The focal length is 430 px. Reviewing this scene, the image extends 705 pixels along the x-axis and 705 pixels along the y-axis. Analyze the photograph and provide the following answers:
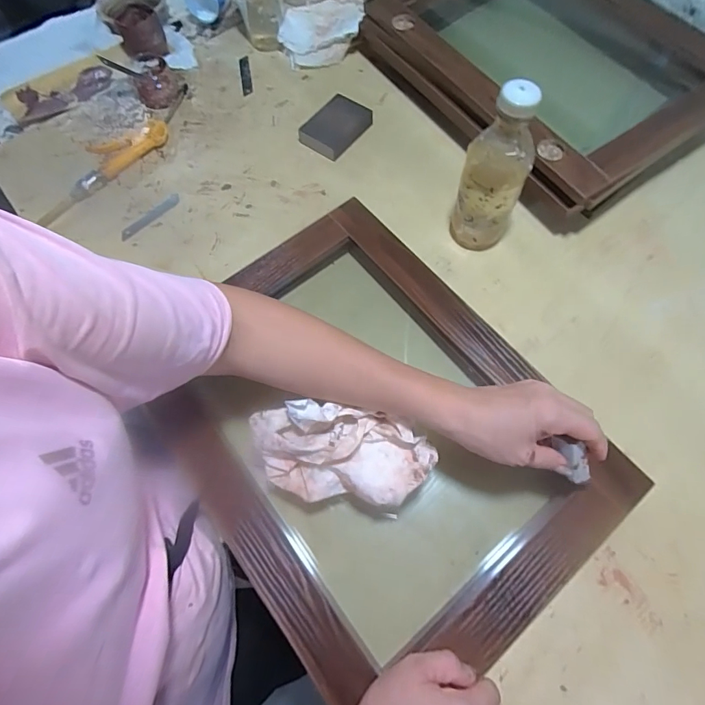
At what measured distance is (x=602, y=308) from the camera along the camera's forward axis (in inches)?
20.64

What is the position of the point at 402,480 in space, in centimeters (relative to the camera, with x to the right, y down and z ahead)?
(4.8, 11.7, 39.8)

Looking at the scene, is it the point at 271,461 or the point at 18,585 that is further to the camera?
the point at 271,461

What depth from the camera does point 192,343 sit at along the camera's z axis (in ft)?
1.071

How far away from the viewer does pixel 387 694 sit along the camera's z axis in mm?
342

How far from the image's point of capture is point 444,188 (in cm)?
61.2

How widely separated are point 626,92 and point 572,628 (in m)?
1.055

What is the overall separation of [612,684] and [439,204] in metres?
0.573

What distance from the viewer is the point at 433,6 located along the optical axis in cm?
74.5

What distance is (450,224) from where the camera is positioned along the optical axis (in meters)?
0.589

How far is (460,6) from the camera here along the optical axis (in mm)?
752

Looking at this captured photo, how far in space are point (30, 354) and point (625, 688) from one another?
0.541 m

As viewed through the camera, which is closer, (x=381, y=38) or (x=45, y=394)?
(x=45, y=394)

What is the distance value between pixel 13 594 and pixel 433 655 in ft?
0.982

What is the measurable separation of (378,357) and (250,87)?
2.007ft

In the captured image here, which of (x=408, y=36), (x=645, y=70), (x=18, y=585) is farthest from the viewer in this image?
(x=645, y=70)

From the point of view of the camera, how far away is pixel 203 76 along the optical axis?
0.758m

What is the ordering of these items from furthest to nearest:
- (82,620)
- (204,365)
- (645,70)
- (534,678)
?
1. (645,70)
2. (534,678)
3. (204,365)
4. (82,620)

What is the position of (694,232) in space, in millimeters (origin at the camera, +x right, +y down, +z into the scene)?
(476, -167, 556)

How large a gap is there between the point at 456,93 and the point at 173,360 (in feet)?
1.800

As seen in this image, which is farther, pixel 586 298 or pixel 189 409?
pixel 586 298

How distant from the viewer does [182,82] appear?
75.2 cm

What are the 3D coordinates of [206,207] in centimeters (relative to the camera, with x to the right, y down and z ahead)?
(-21.3, -21.7, 64.0)
